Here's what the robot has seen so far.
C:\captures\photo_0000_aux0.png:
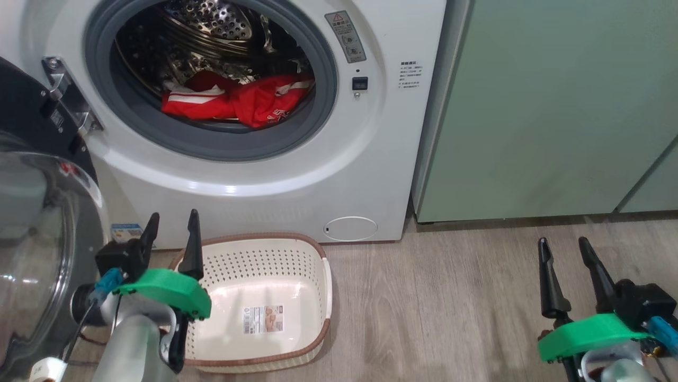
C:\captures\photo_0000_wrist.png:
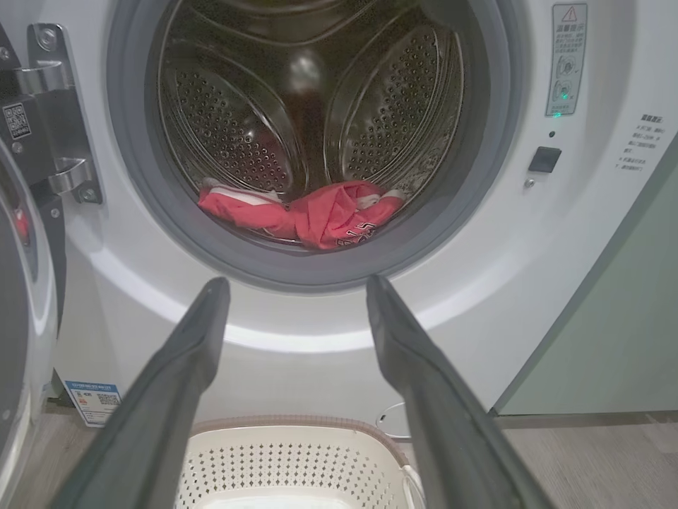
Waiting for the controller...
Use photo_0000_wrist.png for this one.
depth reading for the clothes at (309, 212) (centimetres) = 42.9
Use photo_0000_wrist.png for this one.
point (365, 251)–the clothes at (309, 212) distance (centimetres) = 8.9
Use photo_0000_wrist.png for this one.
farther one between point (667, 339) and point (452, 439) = point (667, 339)
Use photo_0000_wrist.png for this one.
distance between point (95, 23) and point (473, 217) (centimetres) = 36.4
